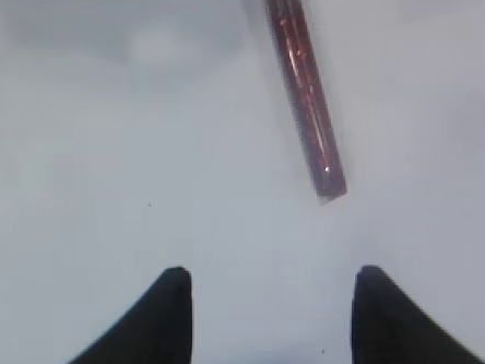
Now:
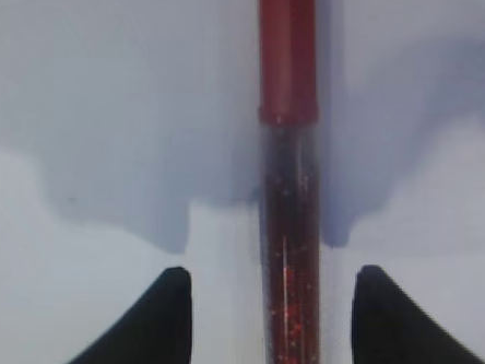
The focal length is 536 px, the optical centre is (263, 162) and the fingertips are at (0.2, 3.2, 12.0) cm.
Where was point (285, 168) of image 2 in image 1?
[281, 6]
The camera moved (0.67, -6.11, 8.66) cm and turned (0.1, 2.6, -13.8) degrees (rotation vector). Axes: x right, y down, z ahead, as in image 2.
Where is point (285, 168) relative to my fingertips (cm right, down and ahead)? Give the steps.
In image 1: (281, 6)
Lens distortion: small
Corrected for the turn = (281, 6) rotated by (-0.1, -2.6, 13.8) degrees = (293, 13)
Parallax in y = 13 - 168 = -155 px
Pixels from centre = 13 - 162 = -149 px
Depth = (focal length * move down - pixels from centre * move ahead) / parallax = (536 * (-6.11) - (-149) * 8.66) / (-155) = (-3274.96 - (-1290.34)) / (-155) = -1984.62 / (-155) = 12.8 cm
Right of the camera = (x - centre x) * depth / focal length = (285 - 263) * 12.8 / 536 = 0.5 cm
Down from the camera = (y - centre y) * depth / focal length = (168 - 162) * 12.8 / 536 = 0.1 cm
From the fingertips = (right, down, depth) - fingertips = (0.5, 0.1, 12.8) - (0.2, 3.2, 12.0) = (0.3, -3.1, 0.8) cm
Between the fingers? no
